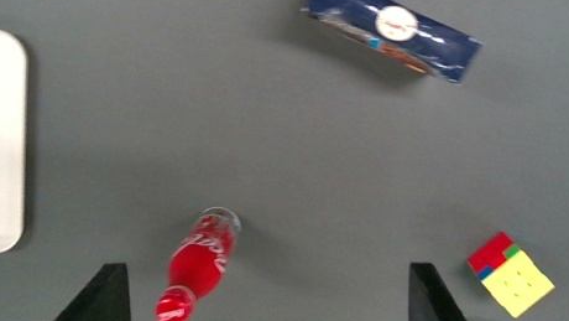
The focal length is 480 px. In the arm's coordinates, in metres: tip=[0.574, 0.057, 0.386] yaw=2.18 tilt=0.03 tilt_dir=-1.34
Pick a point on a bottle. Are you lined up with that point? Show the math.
Bottle: pixel (198, 263)
Going straight down, the gripper lands at: (297, 113)
Offset right in the image ≈ -0.092 m
Offset up in the image ≈ -0.125 m
Image right, in the arm's axes = (cos(yaw), sin(yaw)) = (cos(2.18), sin(2.18)) = (-0.572, 0.820)
Image up, in the arm's axes = (-sin(yaw), cos(yaw)) = (-0.820, -0.572)
Move = offset right * image right + offset up * image up = -0.092 * (-0.572, 0.820) + (-0.125) * (-0.820, -0.572) = (0.155, -0.004) m
New position = tip + move = (0.574, 0.057) + (0.155, -0.004) = (0.729, 0.053) m
Distance to move = sqrt(0.155^2 + (-0.004)^2) = 0.155 m
Lined up (within 0.02 m)? 0.155 >= 0.02, so no
